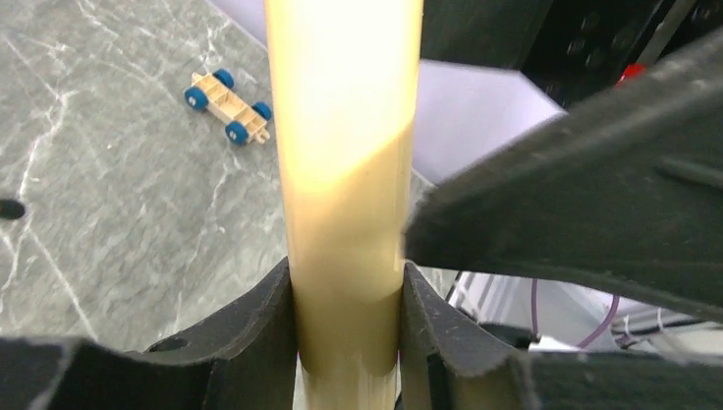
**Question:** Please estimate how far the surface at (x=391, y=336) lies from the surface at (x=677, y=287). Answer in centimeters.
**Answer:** 7.1 cm.

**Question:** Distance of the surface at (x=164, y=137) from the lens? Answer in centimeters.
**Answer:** 51.0 cm.

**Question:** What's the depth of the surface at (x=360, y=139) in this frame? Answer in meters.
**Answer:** 0.088 m.

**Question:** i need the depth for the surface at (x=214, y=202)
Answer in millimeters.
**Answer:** 500 mm.

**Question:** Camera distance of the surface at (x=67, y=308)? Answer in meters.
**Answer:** 0.396 m.

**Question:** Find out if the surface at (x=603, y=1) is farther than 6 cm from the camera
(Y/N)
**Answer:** Y.

